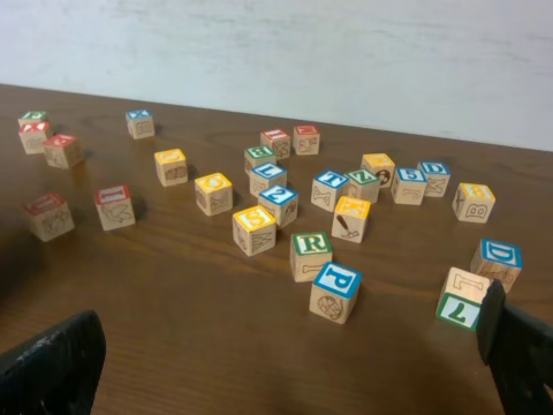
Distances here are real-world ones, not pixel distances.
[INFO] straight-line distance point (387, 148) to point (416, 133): 3.1 inches
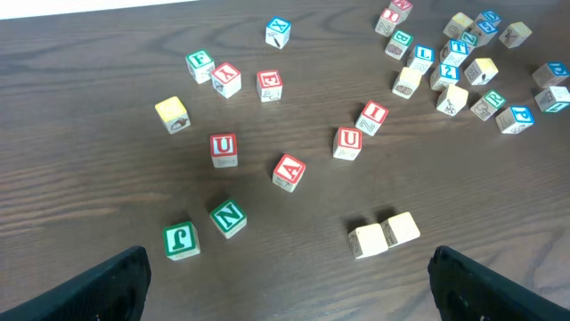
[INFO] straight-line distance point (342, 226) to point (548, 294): 10.1 inches
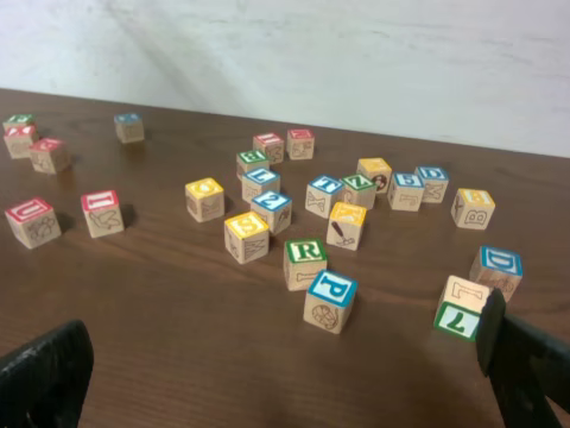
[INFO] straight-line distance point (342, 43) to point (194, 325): 17.0 inches
